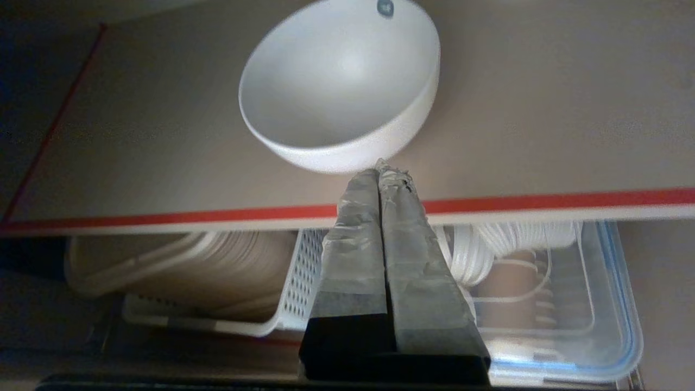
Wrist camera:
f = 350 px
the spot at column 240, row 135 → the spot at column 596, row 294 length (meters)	0.366
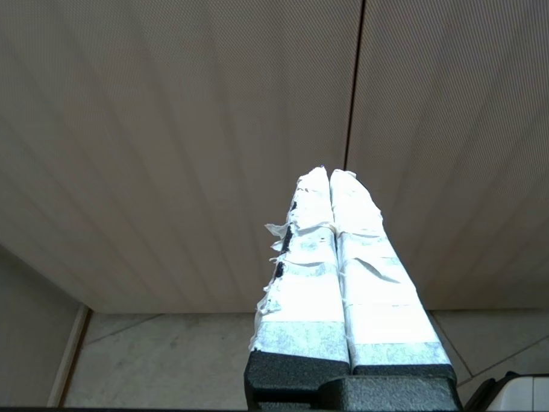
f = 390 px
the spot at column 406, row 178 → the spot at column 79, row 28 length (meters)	0.292
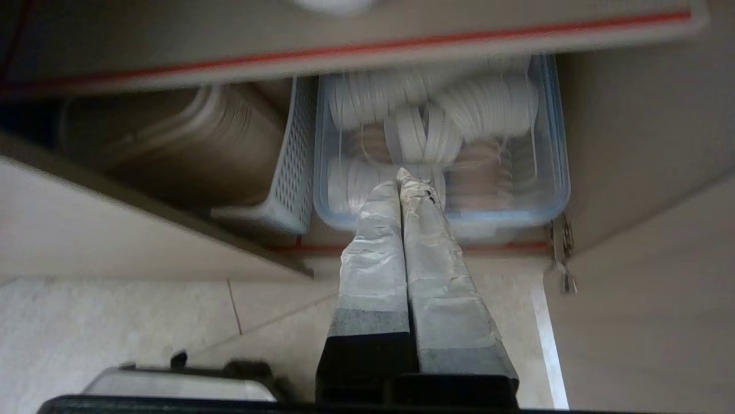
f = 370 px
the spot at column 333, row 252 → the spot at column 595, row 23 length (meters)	0.501
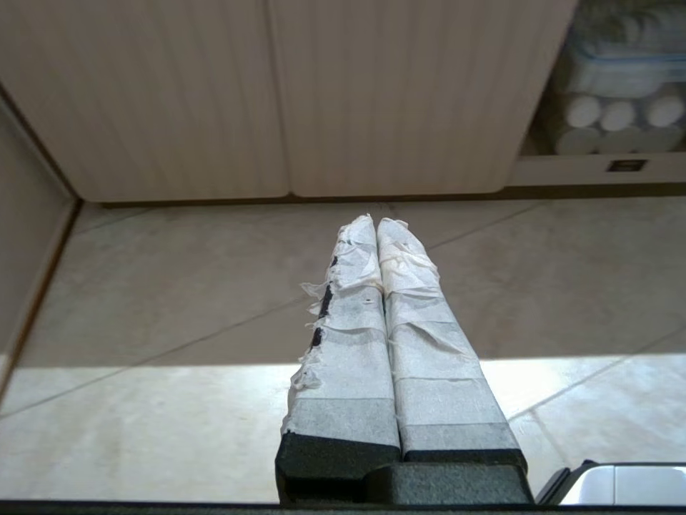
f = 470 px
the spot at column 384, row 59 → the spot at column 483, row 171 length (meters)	0.318
